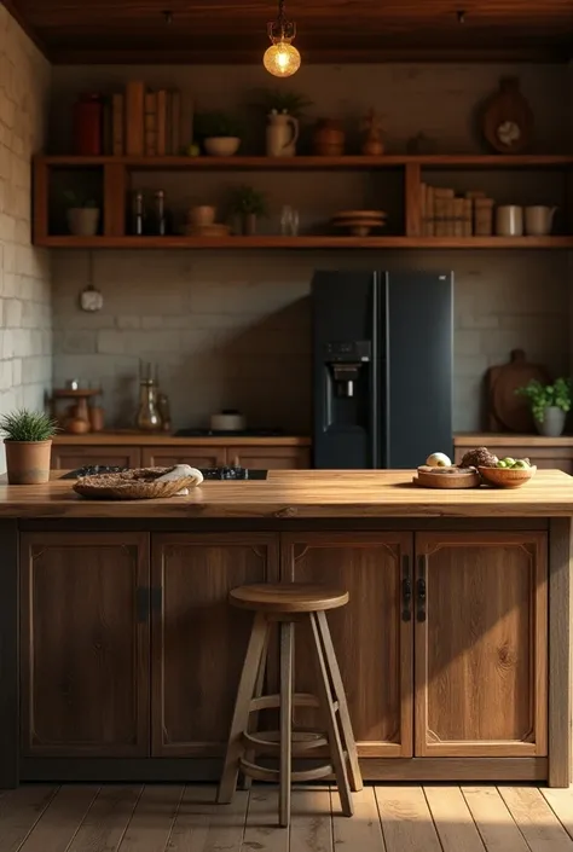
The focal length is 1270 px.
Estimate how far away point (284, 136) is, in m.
6.672
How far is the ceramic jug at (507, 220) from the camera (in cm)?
665.6
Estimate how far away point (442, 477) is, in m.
4.266
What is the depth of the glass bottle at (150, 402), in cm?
678.9
